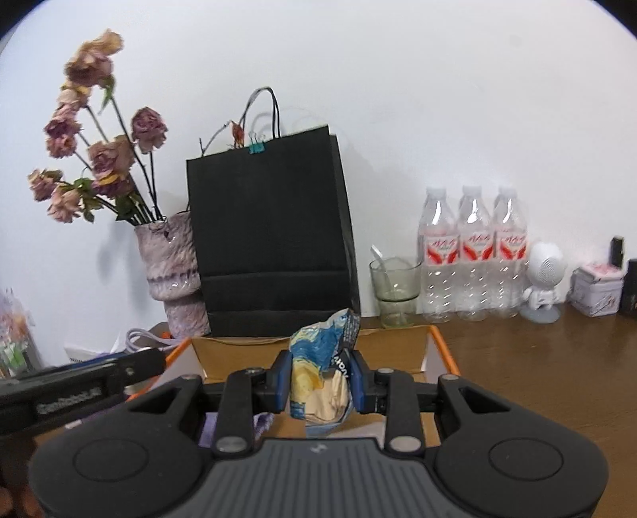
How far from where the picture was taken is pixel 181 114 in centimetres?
49.4

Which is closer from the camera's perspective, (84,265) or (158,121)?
(158,121)

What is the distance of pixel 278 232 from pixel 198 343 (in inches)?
7.81

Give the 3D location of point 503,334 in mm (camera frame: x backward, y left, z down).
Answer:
(-412, -301, 75)

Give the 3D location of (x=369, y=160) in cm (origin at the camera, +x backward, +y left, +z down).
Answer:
(-46.7, -8.6, -21.7)

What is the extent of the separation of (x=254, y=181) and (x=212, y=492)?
0.435 metres

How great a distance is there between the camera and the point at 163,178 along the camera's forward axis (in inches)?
21.88

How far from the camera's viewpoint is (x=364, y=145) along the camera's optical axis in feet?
1.508

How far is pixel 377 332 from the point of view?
35.0 centimetres

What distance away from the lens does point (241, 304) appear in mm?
482

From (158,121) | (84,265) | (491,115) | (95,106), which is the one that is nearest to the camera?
(158,121)

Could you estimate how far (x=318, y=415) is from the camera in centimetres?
11.5

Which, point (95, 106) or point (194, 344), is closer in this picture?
point (194, 344)

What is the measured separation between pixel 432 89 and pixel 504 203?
0.227 meters

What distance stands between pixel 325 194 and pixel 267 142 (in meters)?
0.126

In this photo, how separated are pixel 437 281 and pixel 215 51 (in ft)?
2.034

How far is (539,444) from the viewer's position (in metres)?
0.045

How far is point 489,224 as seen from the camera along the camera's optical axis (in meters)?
0.416

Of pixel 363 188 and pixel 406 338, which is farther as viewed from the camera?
pixel 363 188

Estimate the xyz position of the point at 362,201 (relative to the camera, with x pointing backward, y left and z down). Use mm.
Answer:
(-496, -76, -151)

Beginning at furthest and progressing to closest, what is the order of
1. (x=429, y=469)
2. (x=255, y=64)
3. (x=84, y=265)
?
(x=84, y=265), (x=255, y=64), (x=429, y=469)

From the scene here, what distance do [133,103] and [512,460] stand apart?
81.3cm

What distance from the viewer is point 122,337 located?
2.547 ft
